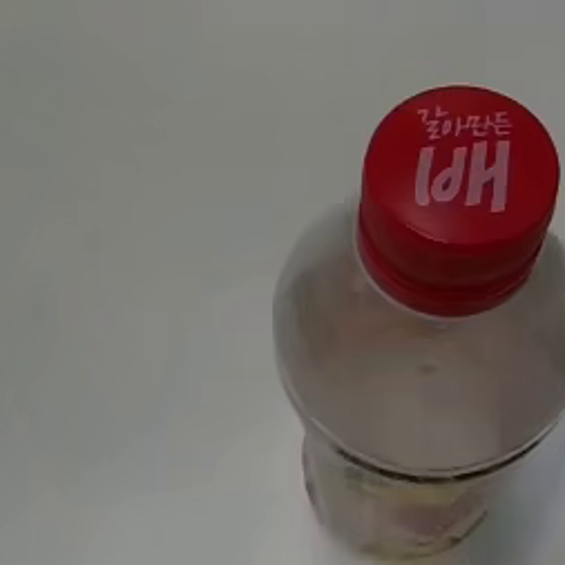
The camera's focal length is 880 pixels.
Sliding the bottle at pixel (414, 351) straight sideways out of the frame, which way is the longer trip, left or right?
left
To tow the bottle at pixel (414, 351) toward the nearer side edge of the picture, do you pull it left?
no
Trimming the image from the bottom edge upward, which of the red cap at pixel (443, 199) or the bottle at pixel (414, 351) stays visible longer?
the red cap
